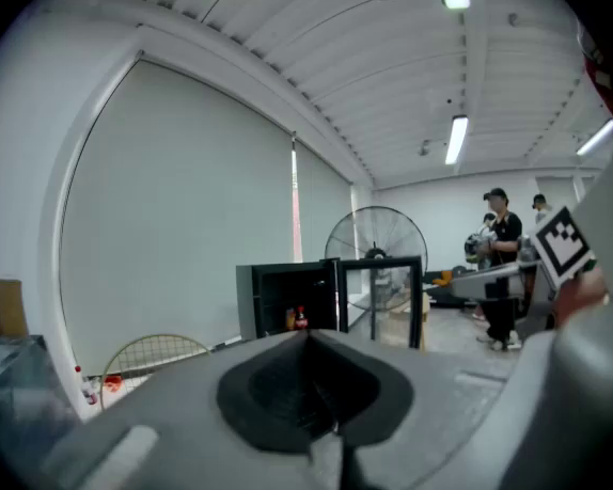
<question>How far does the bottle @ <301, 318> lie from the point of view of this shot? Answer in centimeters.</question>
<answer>The camera is 75.3 centimeters from the bottle @ <301, 318>.</answer>
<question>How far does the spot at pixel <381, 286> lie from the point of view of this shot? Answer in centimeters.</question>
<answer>The camera is 71.2 centimeters from the spot at pixel <381, 286>.</answer>
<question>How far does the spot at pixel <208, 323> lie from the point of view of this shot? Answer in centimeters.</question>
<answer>The camera is 88.5 centimeters from the spot at pixel <208, 323>.</answer>
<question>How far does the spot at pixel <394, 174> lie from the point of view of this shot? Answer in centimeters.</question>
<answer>The camera is 361.2 centimeters from the spot at pixel <394, 174>.</answer>
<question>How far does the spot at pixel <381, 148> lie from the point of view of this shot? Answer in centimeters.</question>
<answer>The camera is 266.4 centimeters from the spot at pixel <381, 148>.</answer>
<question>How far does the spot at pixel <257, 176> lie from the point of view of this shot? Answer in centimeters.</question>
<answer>The camera is 136.6 centimeters from the spot at pixel <257, 176>.</answer>
